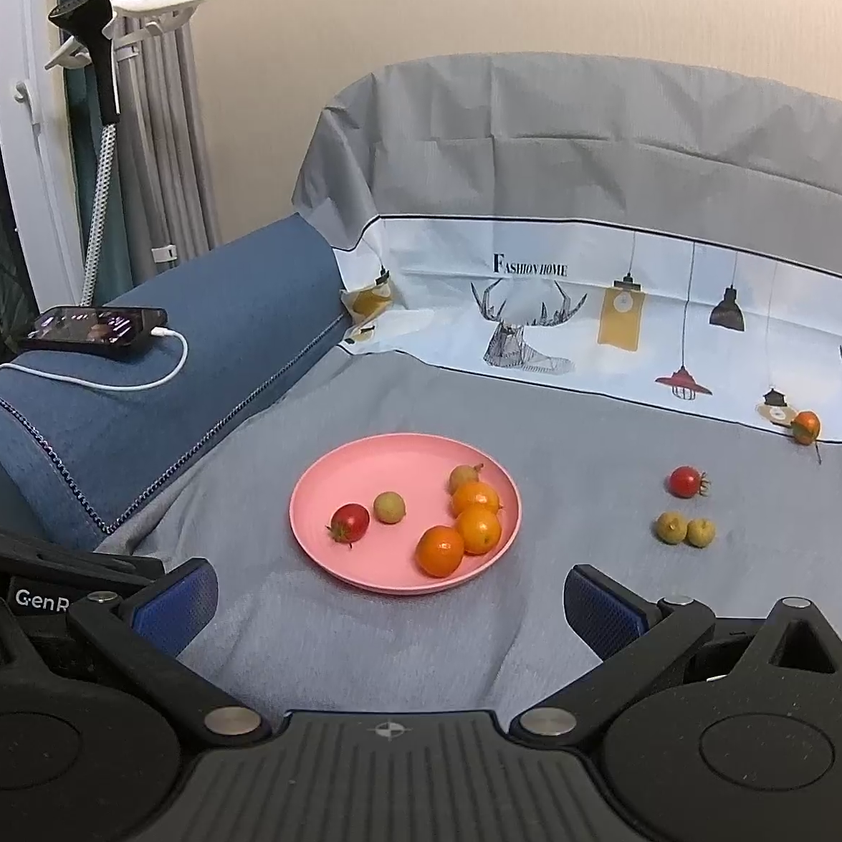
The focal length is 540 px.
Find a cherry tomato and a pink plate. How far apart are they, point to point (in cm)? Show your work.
Cherry tomato: at (686, 481), depth ≈ 45.8 cm
Pink plate: at (319, 489), depth ≈ 48.6 cm
Offset across the image ≈ 34.7 cm
Depth offset = 48.6 - 45.8 = 2.8 cm
Distance = sqrt(offset across the image^2 + depth offset^2) = sqrt(34.7^2 + 2.8^2) = 34.8 cm
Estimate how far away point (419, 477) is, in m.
0.50
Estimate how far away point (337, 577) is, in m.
0.40
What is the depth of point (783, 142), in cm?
52.4
